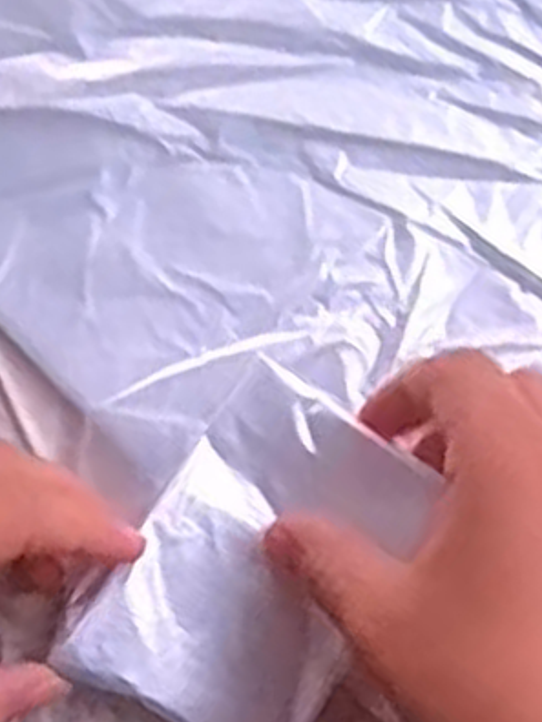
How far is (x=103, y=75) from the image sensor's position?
37.0 cm

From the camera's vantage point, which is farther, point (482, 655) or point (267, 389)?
point (267, 389)

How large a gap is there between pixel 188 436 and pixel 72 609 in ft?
0.176

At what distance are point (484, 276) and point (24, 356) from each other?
0.129 meters

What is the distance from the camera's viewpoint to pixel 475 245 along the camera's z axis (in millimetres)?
364

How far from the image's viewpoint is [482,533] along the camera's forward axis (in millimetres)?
281

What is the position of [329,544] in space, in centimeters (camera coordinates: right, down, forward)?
(1.4, 4.4, 31.9)

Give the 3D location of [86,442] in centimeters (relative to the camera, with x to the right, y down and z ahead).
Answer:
(-4.9, 2.2, 34.7)

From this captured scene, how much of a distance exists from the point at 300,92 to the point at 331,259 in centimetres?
5.1

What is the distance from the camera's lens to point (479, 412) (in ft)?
0.977

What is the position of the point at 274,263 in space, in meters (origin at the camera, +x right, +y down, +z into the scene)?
(0.001, -0.027, 0.361)

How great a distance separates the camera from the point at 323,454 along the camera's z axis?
1.123 ft

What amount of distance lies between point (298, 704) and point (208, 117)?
16.2 cm

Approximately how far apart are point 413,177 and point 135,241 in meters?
0.080

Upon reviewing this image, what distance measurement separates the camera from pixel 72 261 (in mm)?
359

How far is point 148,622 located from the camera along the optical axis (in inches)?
13.07

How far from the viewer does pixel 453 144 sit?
370mm

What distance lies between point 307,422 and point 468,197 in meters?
0.080

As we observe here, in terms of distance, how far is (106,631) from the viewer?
0.329 meters
